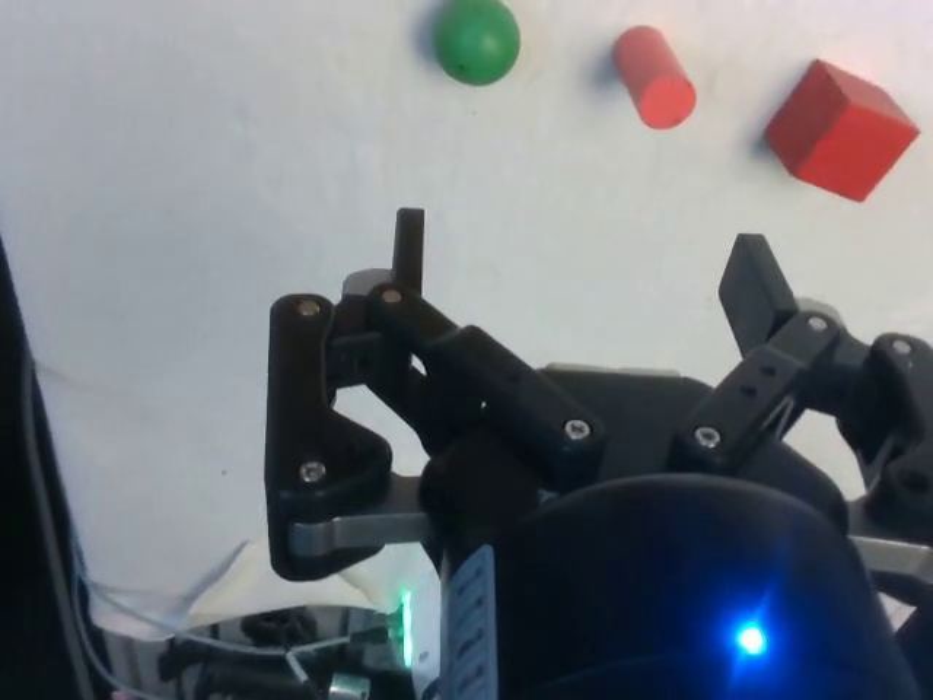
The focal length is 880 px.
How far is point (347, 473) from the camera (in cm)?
14.4
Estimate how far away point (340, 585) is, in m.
0.79
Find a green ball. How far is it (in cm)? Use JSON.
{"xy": [477, 37], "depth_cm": 43.1}
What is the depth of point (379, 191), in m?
0.53
